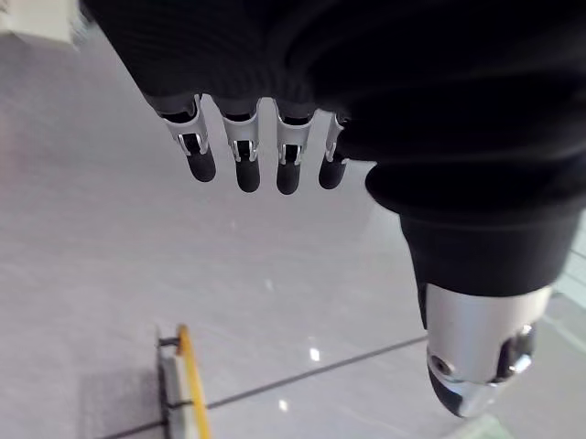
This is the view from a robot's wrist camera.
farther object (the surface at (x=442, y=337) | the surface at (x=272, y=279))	surface at (x=272, y=279)
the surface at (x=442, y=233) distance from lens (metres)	0.06
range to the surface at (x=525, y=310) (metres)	0.06
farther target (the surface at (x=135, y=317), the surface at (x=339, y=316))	surface at (x=339, y=316)
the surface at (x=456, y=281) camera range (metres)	0.06
